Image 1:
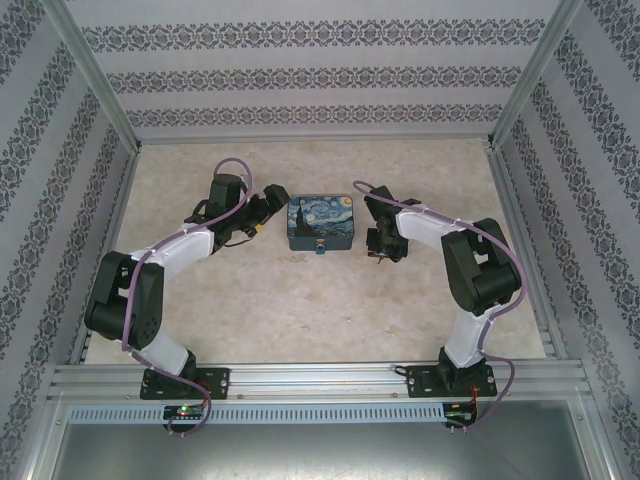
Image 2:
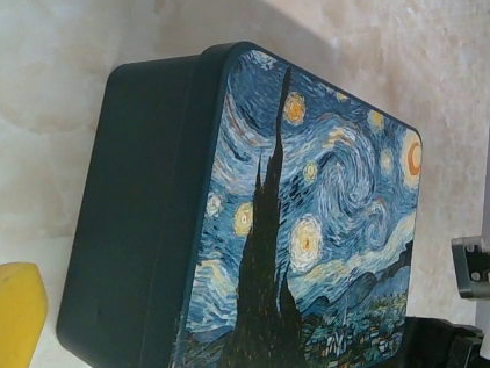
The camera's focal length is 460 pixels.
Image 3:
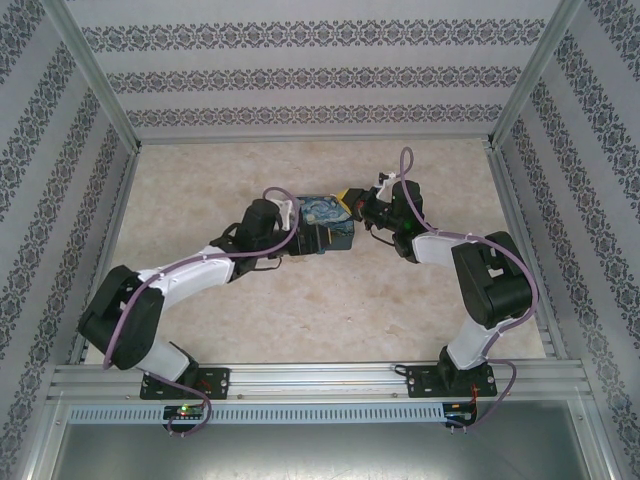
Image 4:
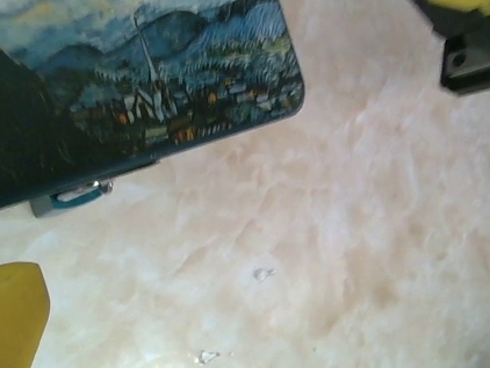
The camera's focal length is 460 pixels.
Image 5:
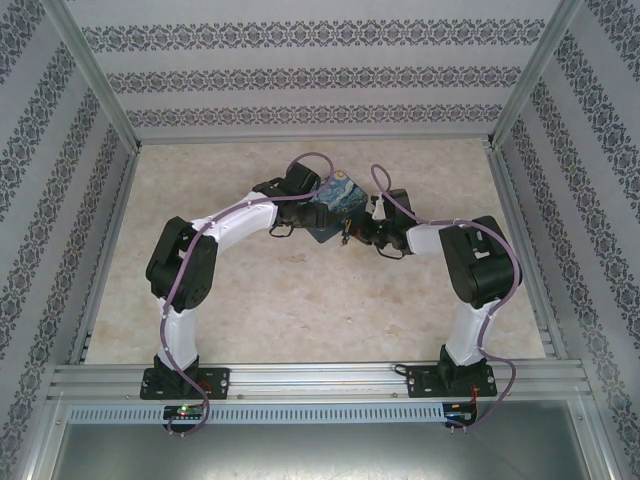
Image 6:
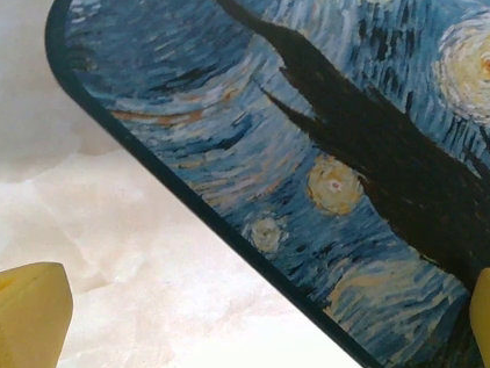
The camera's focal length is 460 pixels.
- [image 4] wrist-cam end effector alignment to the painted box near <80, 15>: left by 2 inches, up by 2 inches
